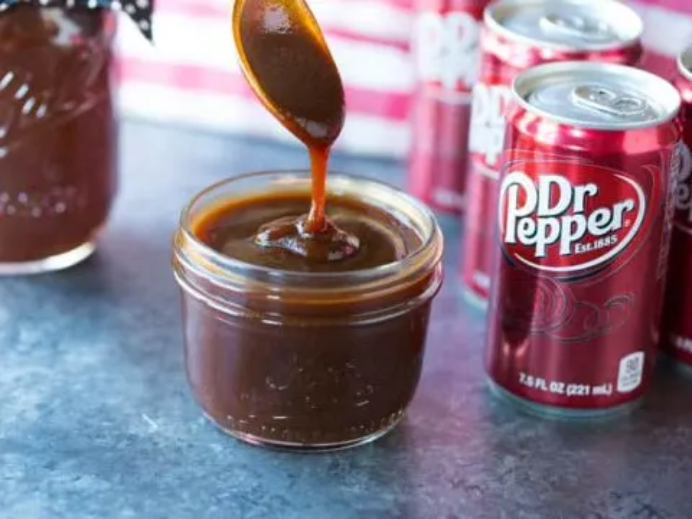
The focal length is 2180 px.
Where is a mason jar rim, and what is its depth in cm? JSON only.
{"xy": [312, 276], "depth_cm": 65.4}
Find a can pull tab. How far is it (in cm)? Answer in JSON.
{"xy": [609, 101], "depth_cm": 68.4}
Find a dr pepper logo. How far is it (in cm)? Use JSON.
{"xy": [568, 215], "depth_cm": 67.1}
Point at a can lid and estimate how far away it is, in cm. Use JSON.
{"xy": [597, 95], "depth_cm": 68.8}
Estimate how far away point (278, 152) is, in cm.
88.8
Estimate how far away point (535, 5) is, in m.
0.756
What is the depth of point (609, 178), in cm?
66.4
